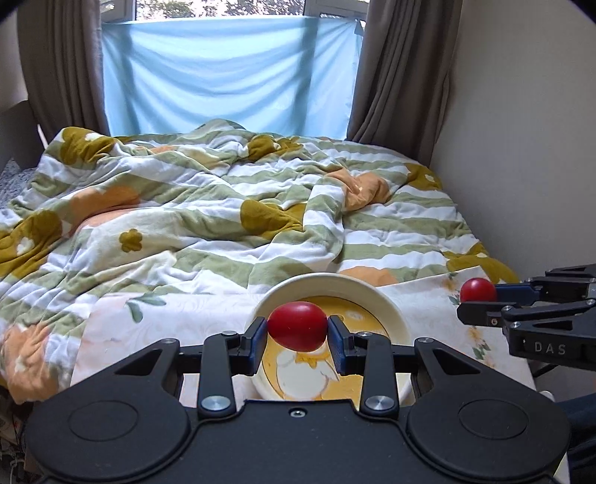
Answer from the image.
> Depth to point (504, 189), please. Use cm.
79.6 centimeters
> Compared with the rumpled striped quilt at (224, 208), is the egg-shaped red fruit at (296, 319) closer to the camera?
Yep
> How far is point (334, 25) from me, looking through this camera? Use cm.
96.9 centimeters
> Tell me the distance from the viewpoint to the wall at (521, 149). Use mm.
674 millimeters
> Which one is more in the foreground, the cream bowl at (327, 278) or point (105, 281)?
The cream bowl at (327, 278)
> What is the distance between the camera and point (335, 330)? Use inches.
4.7 inches
